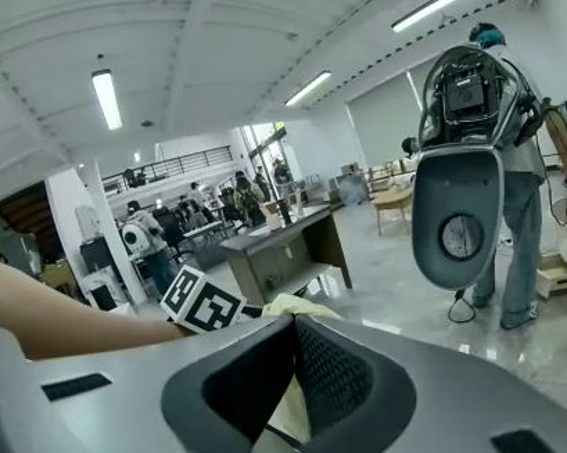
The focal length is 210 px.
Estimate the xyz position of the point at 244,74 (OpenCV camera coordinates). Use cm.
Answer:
(-62.3, -230.8, 274.1)

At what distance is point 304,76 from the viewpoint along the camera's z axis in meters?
3.087

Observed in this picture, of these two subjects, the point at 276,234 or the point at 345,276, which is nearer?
the point at 276,234

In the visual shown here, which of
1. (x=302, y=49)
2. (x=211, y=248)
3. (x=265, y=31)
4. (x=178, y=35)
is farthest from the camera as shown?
(x=211, y=248)

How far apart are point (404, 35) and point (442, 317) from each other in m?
4.097

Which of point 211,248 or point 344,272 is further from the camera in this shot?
point 211,248

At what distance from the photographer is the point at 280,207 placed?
54.58 inches

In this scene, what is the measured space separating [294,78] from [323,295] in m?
3.365

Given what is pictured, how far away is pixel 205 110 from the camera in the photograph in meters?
3.448

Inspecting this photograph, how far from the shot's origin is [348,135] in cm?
429.7

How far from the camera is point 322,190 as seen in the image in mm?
5064

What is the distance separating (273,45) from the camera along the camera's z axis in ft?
7.286

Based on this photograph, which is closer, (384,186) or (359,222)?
(359,222)

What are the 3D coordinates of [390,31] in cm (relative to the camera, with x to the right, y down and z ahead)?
(160.4, -301.8, 224.5)

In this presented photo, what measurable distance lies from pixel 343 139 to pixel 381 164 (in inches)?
41.17

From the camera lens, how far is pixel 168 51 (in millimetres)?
1738

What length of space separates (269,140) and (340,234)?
289.6 centimetres

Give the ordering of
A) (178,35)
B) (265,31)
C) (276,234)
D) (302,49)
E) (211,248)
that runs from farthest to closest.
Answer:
1. (211,248)
2. (302,49)
3. (265,31)
4. (178,35)
5. (276,234)

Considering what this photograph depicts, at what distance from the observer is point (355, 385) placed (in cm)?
7.7

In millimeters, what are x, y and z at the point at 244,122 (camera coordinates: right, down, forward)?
(-862, -2237, 4220)

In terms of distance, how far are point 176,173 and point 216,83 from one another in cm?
232.7

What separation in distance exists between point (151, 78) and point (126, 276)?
3.008m

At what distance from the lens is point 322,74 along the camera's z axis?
282.0cm
